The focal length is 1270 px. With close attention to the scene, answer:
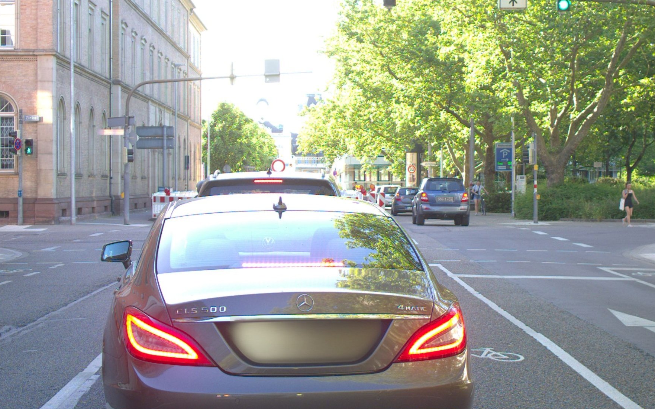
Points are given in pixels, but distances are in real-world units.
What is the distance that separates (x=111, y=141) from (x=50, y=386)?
4502cm

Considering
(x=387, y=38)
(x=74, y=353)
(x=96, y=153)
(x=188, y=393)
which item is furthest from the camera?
(x=387, y=38)

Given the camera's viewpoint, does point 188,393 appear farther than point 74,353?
No

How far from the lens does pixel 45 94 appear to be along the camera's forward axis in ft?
145

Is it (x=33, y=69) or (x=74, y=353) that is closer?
(x=74, y=353)

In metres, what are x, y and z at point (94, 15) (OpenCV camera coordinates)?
(-9.15, -7.38, 50.09)

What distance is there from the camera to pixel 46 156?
44.4 m

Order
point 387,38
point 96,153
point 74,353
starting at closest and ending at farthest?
point 74,353, point 96,153, point 387,38

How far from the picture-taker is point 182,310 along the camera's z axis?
5.71m

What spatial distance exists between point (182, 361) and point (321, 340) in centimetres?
63

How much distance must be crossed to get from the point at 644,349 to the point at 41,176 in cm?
3504

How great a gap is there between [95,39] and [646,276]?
3280 cm

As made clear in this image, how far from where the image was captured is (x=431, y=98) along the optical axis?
78.3 metres

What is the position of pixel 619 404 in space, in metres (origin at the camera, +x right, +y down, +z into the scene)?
(2.04, 1.39, 8.90)

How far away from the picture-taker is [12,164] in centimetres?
4459

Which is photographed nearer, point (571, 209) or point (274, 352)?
point (274, 352)

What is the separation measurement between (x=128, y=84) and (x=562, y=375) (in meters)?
48.1

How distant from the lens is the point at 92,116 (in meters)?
49.9

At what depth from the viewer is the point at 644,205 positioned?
46192 mm

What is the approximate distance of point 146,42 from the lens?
2466 inches

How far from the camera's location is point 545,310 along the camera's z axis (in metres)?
15.4

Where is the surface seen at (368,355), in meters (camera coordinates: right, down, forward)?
(0.19, 0.68, 5.77)

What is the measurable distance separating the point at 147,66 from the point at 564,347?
52557 mm
